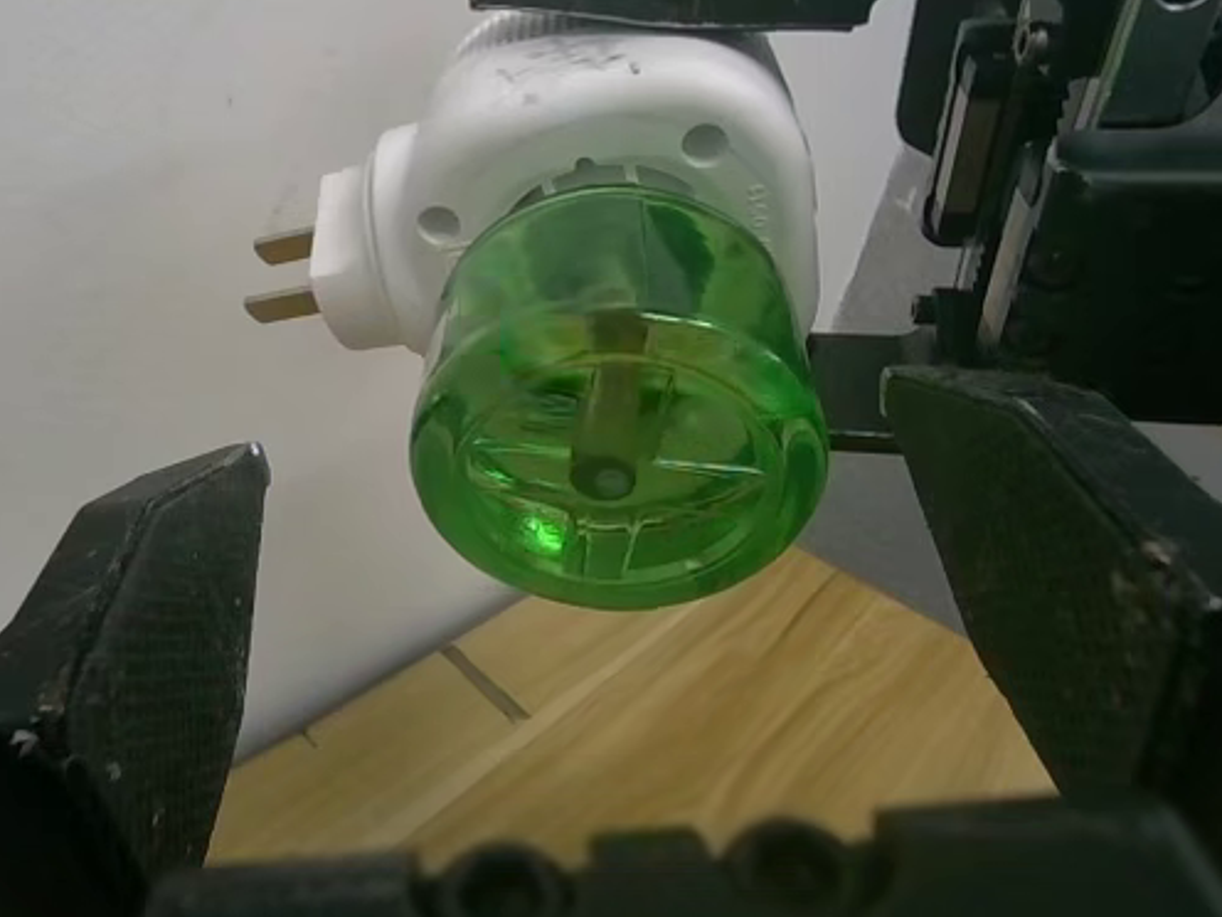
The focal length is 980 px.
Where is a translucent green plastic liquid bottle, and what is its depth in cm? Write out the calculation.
Location: (624, 444)
Opposite edges: (583, 603), (676, 199)
Apparent size = sqrt((676 - 583)^2 + (603 - 199)^2) = 415 px
Real size ≈ 4.8 cm
Distance from the camera = focal length * real size / apparent size = 980 * 4.8 / 415 = 11.3 cm
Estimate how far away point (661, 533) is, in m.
0.110
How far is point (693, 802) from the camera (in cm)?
34.7
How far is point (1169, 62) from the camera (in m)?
0.108
